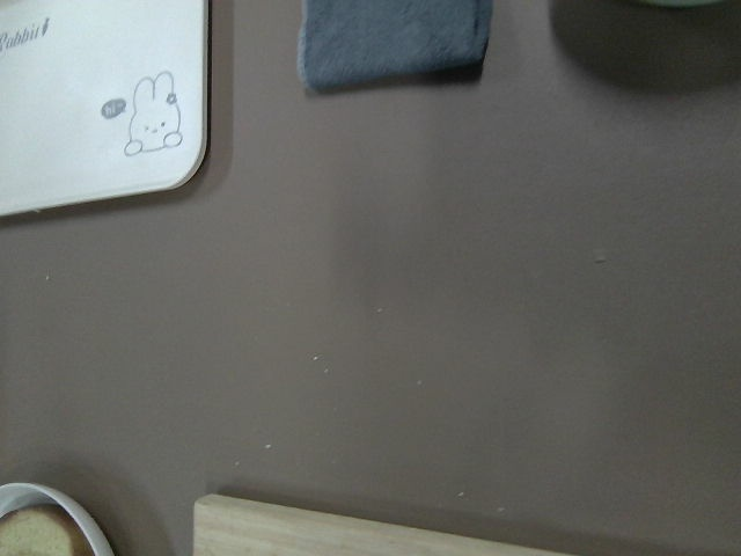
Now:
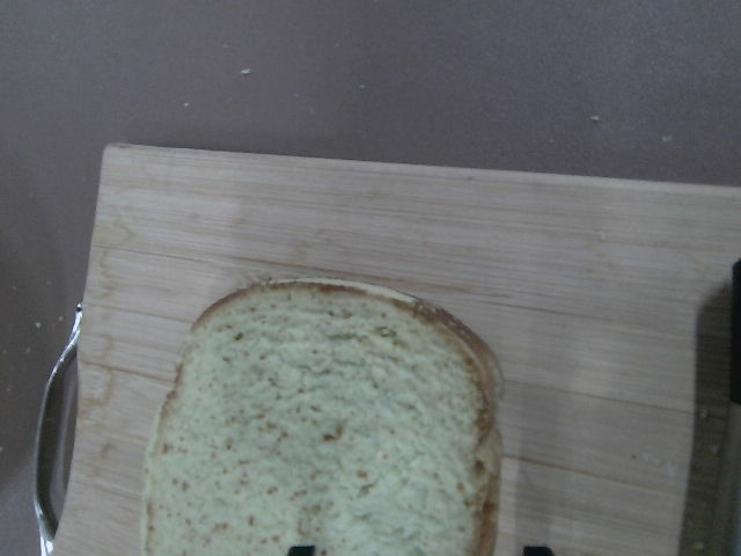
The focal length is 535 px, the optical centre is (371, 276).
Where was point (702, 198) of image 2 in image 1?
out of view
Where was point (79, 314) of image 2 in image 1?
out of view
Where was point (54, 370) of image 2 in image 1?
out of view
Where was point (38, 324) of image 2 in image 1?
out of view
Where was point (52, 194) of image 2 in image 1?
[165, 512]
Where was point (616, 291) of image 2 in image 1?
out of view
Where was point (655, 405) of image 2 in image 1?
out of view
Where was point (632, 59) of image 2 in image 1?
[475, 460]
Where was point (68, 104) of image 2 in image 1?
[168, 456]
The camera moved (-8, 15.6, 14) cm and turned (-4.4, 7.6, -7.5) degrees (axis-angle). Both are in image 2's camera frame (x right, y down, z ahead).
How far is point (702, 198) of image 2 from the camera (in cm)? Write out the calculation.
Match in image 1: out of view, so can't triangulate
Estimated depth ≈ 15.3 cm
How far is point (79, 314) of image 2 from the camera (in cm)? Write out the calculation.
Match in image 1: out of view, so can't triangulate
Estimated depth ≈ 21.8 cm
